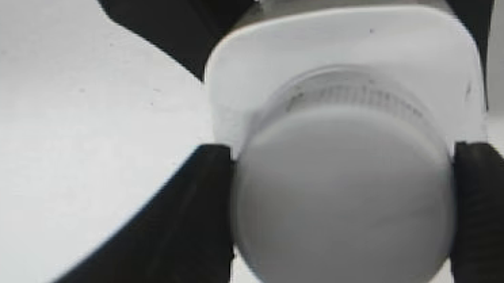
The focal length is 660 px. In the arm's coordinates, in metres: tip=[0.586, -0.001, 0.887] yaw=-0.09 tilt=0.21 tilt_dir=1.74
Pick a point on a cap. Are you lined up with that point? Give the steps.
Cap: pixel (342, 209)
Spot straight below the gripper: (345, 194)
Gap right in the image ≈ 0.000 m
Gap up in the image ≈ 0.004 m
Image right, in the arm's axes = (cos(yaw), sin(yaw)) = (cos(-0.09), sin(-0.09)) = (0.996, -0.090)
Image up, in the arm's axes = (-sin(yaw), cos(yaw)) = (0.090, 0.996)
Move = gap right × image right + gap up × image up = 0.000 × (0.996, -0.090) + 0.004 × (0.090, 0.996) = (0.000, 0.004) m
Goal = tip + move = (0.586, -0.001) + (0.000, 0.004) = (0.586, 0.003) m
Distance to move = √(0.000² + 0.004²) = 0.004 m
Lined up (within 0.02 m)? 0.004 < 0.02, so yes
